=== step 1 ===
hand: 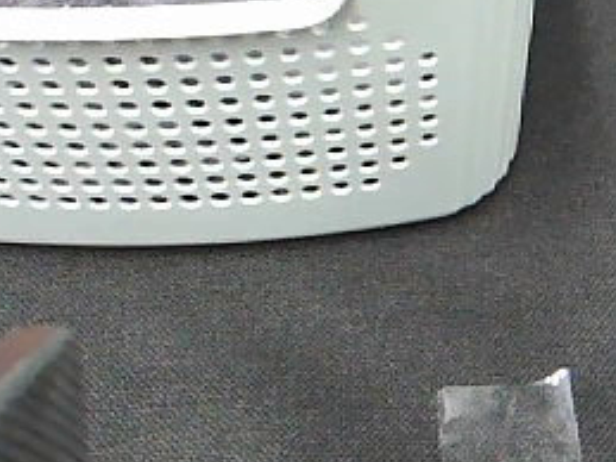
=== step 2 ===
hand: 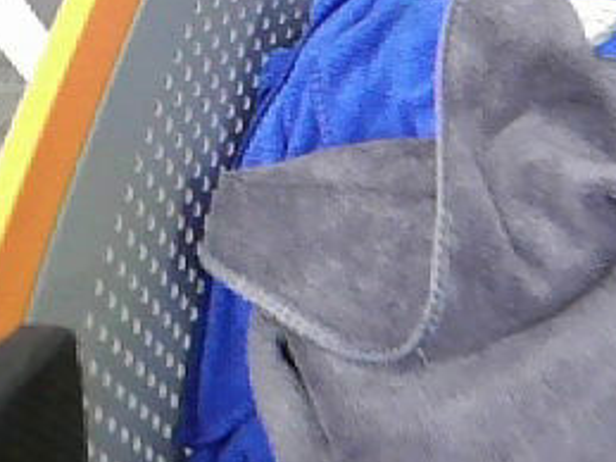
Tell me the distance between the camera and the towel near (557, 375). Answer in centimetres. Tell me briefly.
About 33.8 cm.
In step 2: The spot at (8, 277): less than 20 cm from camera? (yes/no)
No.
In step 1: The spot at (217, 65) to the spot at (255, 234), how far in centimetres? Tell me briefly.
It's about 9.3 cm.
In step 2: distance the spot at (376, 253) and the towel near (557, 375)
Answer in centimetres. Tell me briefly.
approx 6.9 cm
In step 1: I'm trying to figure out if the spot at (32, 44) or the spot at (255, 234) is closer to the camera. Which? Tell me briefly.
the spot at (32, 44)
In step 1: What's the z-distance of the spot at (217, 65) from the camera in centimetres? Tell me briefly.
Its depth is about 35.1 cm.
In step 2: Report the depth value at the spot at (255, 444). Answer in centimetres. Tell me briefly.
I'd estimate 39.9 cm.
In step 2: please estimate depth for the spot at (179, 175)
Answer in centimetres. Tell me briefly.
That's 41.0 cm.
